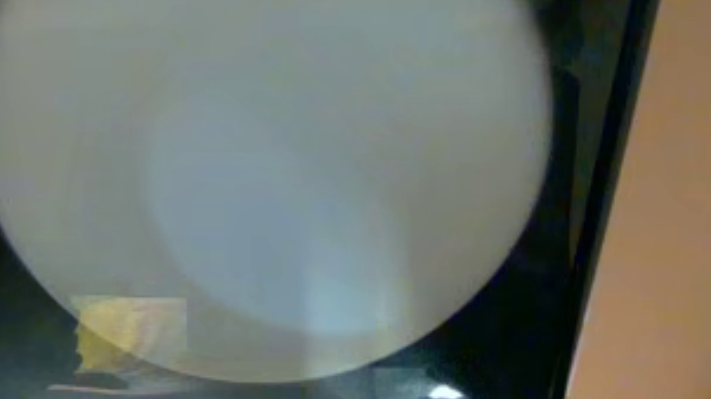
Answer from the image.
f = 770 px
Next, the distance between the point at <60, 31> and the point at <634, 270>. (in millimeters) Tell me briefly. It's about 919 millimeters.
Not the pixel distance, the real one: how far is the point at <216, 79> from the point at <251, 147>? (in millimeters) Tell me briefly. About 8 millimeters apart.
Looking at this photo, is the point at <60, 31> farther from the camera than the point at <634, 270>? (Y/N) N
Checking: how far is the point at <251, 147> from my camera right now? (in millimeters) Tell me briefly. The camera is 78 millimeters from the point at <251, 147>.
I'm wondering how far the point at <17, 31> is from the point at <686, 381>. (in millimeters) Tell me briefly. It's about 1002 millimeters.
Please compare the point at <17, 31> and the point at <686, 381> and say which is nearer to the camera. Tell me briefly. It's the point at <17, 31>.
